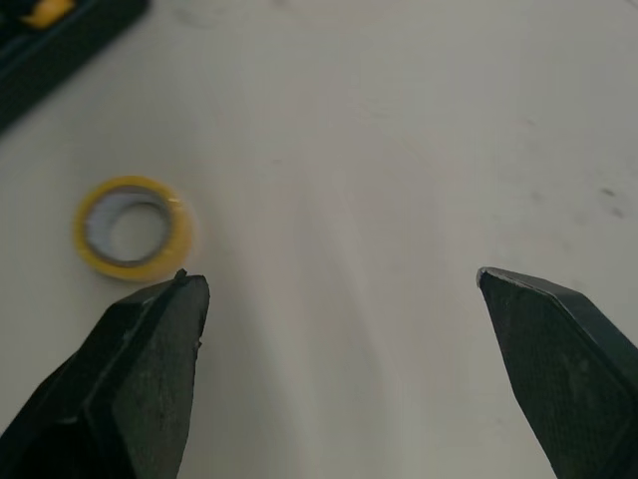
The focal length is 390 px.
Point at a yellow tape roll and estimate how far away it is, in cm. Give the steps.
Position in the image: (105, 204)
Edges: (74, 228), (190, 228)
Size in pixels = 190 - 74 = 116 px
Real size ~ 5.0 cm
Distance from the camera = focal length * real size / size in pixels = 390 * 5.0 / 116 = 16.8 cm
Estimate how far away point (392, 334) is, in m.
0.176
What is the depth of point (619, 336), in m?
0.062
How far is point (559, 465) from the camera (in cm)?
6.8
